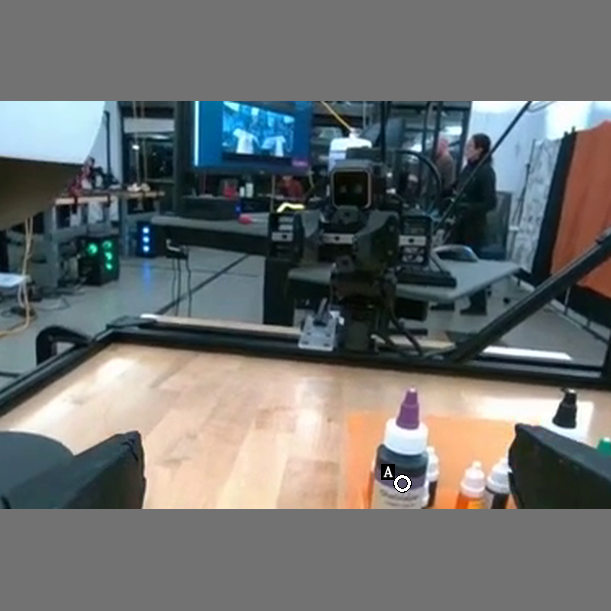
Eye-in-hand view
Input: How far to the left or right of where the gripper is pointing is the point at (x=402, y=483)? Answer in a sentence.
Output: Lining my fingers up with the point at (x=402, y=483) takes a sideways move of 7.4 cm right.
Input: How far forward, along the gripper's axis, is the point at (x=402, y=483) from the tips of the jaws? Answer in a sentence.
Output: The approach depth from the fingertips to the point at (x=402, y=483) is about 20.2 cm.
